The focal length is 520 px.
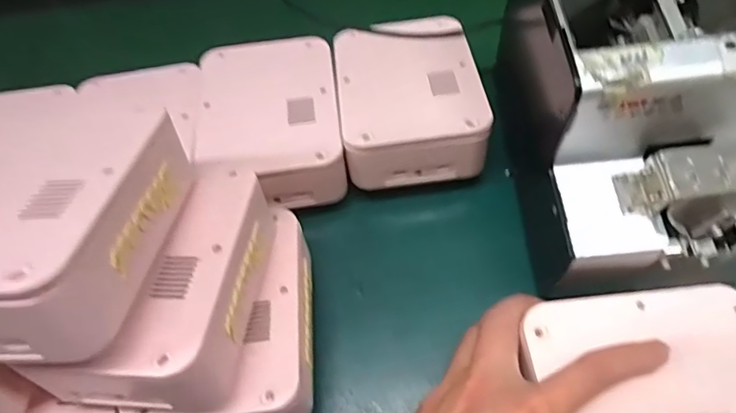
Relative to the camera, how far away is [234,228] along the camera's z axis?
0.887 ft

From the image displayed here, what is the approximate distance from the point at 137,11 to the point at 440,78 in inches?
17.30

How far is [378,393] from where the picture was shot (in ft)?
1.072

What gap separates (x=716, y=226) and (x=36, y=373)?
34.0 centimetres

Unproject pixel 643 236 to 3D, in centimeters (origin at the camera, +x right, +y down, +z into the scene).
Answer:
(14.3, 1.5, 27.4)

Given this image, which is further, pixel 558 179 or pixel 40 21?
pixel 40 21

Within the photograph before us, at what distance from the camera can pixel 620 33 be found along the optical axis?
0.327m

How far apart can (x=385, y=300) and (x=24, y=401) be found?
209mm

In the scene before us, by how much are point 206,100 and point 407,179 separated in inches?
6.01

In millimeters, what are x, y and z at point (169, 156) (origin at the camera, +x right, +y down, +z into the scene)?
(-99, -25, 262)

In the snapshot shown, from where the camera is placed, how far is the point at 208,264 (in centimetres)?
25.7

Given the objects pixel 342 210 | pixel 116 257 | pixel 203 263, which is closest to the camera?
pixel 116 257

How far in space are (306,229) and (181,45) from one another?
38.4cm

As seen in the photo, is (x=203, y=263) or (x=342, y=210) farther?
(x=342, y=210)

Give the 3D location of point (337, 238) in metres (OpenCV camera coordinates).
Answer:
(-0.022, 0.023, 0.372)

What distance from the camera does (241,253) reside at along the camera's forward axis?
0.269 meters

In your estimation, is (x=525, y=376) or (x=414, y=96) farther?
(x=414, y=96)

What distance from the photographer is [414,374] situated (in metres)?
0.332

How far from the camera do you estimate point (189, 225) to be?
0.271 meters

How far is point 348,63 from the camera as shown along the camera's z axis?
1.250ft

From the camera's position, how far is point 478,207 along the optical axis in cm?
38.1

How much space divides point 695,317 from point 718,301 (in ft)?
0.056

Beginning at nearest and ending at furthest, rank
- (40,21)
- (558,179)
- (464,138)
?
(558,179) < (464,138) < (40,21)
